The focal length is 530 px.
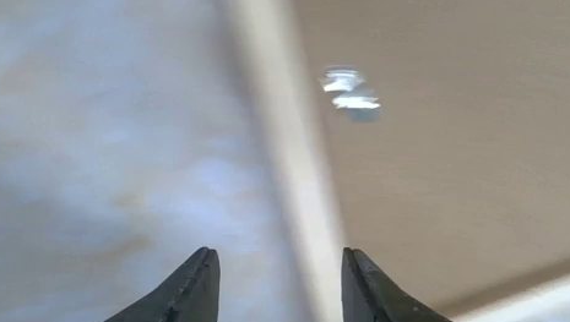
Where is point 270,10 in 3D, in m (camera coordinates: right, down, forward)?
(-0.005, -0.052, 0.187)

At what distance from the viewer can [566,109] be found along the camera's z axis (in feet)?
0.73

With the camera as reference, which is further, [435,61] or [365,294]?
[435,61]

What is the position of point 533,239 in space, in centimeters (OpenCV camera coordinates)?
(11.4, 3.6, 24.2)

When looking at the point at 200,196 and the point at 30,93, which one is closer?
the point at 30,93

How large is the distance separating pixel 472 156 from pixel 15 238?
7.20 inches

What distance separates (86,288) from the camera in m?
0.20

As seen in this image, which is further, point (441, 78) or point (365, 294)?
point (441, 78)

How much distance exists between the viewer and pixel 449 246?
23.3 cm

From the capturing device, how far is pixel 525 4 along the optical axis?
0.20 m

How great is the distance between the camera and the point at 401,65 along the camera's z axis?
203 mm

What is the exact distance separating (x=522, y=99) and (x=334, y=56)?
0.08 m

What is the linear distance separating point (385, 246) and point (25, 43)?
15.8cm

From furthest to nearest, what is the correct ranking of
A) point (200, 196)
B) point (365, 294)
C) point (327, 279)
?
point (327, 279) > point (200, 196) > point (365, 294)

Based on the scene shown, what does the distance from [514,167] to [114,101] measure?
0.541 ft

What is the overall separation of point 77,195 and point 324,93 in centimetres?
9.8

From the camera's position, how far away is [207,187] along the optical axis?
20.3cm

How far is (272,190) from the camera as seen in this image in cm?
20.8

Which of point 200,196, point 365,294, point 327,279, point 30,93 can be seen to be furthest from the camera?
point 327,279

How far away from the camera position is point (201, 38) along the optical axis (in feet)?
0.61

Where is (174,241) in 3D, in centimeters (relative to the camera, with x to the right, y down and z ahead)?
(-4.3, 3.2, 20.6)

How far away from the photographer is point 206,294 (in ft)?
0.39
